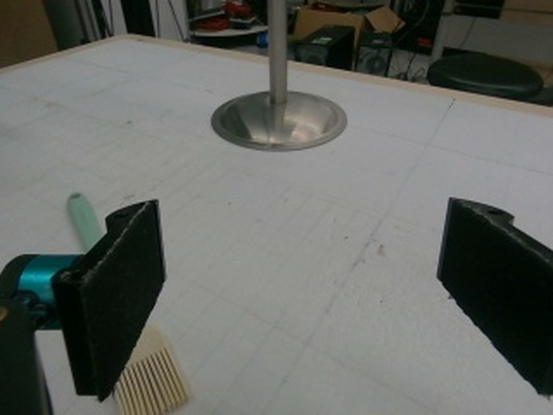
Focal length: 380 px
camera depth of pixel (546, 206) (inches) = 11.6
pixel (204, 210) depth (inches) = 11.4
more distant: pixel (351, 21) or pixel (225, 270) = pixel (351, 21)
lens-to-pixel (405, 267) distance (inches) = 9.6
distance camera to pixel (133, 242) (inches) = 3.2
